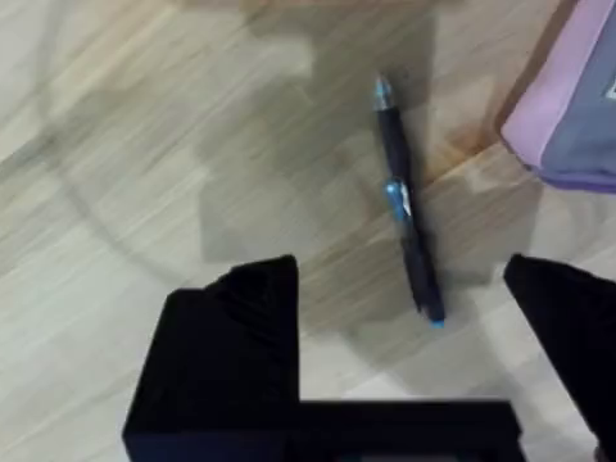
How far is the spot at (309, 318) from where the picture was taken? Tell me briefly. 11.0 inches.
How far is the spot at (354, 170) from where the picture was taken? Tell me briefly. 9.8 inches.
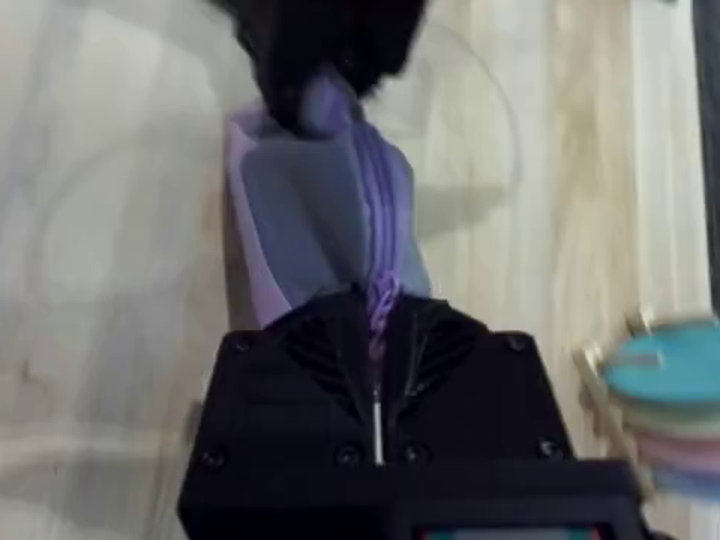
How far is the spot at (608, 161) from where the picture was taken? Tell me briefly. 19.3 inches.
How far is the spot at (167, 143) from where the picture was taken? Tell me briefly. 13.9 inches.
